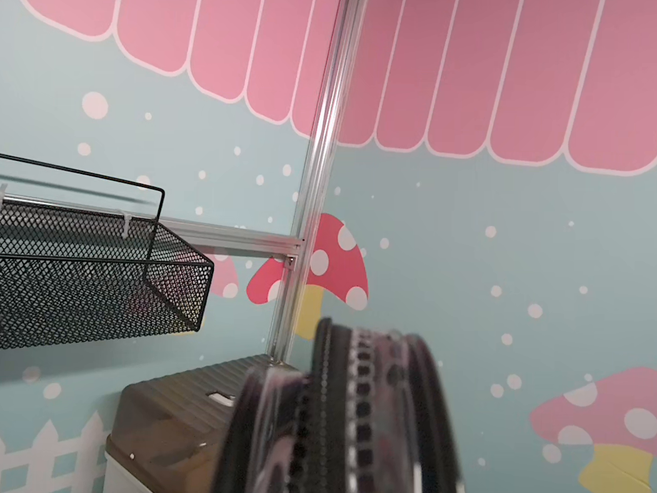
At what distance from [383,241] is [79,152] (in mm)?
475

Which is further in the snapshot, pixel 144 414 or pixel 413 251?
pixel 413 251

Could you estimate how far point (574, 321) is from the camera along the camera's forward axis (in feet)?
1.808

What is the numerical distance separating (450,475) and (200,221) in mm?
657

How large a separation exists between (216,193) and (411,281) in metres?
0.350

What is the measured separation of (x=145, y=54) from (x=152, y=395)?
42.8 cm

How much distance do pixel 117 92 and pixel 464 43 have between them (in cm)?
52.2

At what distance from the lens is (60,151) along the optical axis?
507 millimetres

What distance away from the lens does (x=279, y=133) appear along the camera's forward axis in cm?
76.7

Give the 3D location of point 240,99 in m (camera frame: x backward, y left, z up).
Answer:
(-0.690, 0.146, 0.226)

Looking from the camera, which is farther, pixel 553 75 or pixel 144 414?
pixel 553 75

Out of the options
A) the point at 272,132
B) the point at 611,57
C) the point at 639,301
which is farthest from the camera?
the point at 272,132

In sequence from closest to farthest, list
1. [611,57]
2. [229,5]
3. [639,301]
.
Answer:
[639,301]
[611,57]
[229,5]

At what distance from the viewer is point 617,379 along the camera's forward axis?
516 mm

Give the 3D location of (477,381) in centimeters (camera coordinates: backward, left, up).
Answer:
(-61.9, -21.7, -18.6)

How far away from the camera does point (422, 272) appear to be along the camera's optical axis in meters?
0.689

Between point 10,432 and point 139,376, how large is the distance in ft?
0.551

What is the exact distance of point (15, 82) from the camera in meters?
0.463

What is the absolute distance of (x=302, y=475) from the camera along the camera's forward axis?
67 millimetres

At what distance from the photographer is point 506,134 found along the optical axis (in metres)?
0.626

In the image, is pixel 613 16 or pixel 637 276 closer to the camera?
pixel 637 276

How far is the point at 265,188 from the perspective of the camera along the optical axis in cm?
76.5

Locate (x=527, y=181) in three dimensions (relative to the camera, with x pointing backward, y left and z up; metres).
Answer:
(-0.602, -0.280, 0.086)
